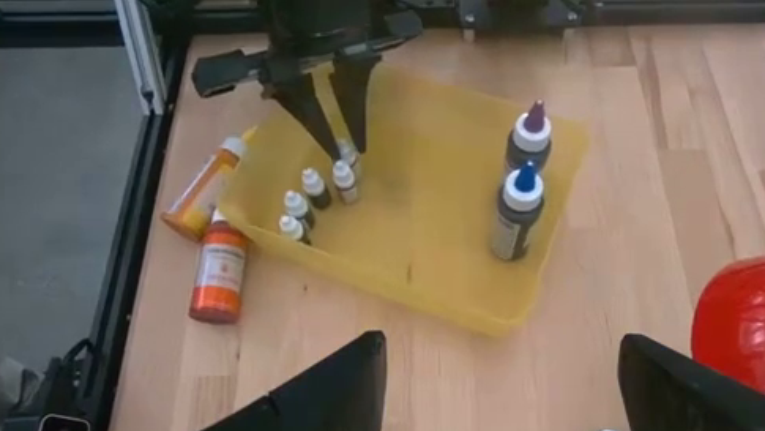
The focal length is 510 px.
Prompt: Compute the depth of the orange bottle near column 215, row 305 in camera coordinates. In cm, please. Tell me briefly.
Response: In camera coordinates, the orange bottle near column 215, row 305 has a depth of 39.1 centimetres.

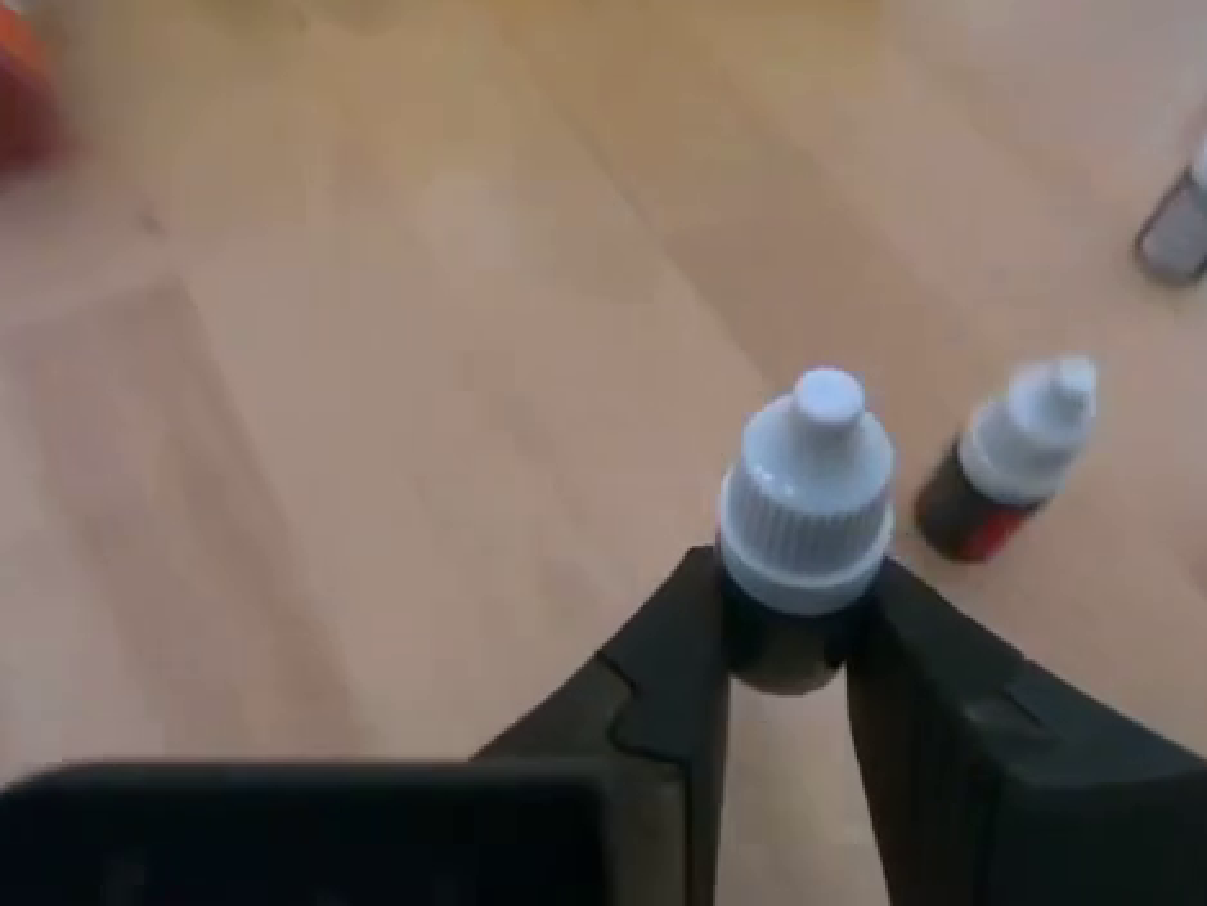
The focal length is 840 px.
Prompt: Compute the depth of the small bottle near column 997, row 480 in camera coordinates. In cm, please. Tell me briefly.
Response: In camera coordinates, the small bottle near column 997, row 480 has a depth of 12.6 centimetres.

